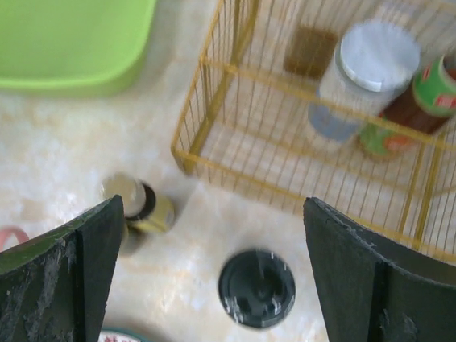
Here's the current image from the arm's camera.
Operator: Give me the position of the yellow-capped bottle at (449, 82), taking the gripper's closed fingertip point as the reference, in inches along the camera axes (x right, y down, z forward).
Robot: 6.2, -2.8, 3.3
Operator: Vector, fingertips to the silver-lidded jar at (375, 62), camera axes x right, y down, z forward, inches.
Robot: 4.4, -3.4, 3.8
